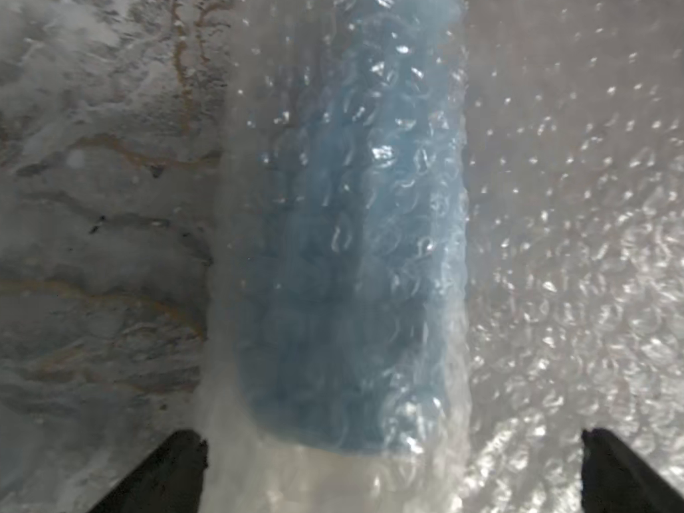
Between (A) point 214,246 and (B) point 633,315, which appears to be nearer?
(A) point 214,246

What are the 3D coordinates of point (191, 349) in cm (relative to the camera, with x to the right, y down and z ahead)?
(-4.6, 2.7, 15.2)

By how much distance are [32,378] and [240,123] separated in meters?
0.092

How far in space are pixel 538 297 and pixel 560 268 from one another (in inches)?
0.67

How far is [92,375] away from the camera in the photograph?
0.145 meters

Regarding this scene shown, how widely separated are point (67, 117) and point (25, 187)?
2.2 cm

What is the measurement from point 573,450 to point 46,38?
24.3 centimetres

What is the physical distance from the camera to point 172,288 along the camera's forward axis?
0.151 meters

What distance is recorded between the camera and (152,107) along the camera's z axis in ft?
0.489

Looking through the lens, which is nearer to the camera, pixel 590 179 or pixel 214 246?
pixel 214 246

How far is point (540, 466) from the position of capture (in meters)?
0.187

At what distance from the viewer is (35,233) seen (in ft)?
0.466

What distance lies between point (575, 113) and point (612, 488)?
0.162 meters

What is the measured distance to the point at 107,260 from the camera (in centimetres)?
14.6

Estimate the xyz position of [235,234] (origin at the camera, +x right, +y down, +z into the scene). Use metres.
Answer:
(-0.034, -0.008, 0.152)

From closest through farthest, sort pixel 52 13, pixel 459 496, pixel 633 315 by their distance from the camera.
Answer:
pixel 52 13 → pixel 459 496 → pixel 633 315

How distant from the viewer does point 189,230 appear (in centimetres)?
15.2

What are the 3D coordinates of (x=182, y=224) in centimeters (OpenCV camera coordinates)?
(-5.0, -1.1, 15.1)

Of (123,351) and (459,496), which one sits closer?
(123,351)

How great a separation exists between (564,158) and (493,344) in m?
0.085

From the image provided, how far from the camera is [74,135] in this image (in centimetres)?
14.4

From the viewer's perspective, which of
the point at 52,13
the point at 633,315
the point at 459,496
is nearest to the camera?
the point at 52,13

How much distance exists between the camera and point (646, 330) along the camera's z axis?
20.3 cm
